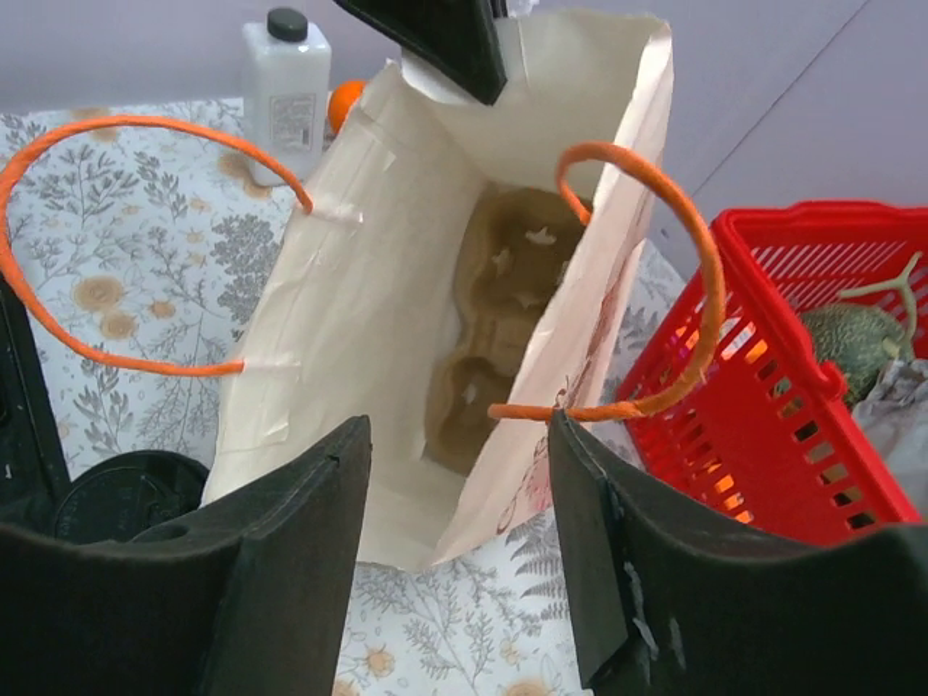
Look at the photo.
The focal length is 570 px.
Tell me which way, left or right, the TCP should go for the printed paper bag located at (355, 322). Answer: left
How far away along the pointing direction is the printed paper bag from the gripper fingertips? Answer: 4.4 inches
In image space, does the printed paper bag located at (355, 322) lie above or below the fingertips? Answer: above
